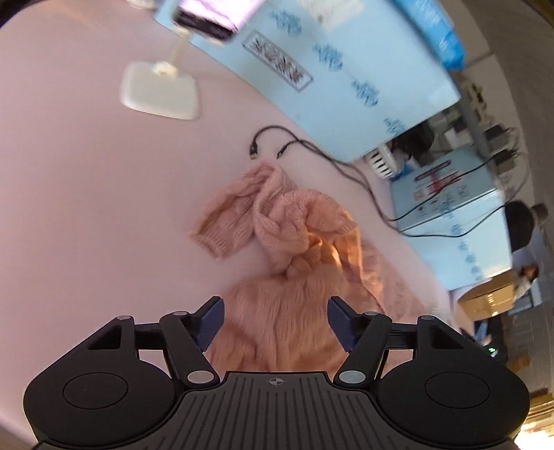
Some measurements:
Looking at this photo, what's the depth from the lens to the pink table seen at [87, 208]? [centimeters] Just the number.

16.5

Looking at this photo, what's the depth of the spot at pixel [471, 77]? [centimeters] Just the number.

240.4

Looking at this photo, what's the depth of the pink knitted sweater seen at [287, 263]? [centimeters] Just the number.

26.2

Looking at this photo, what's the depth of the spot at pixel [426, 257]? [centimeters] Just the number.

64.5

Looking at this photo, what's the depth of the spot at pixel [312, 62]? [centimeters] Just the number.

33.3

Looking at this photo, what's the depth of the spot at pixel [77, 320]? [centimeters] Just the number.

13.5

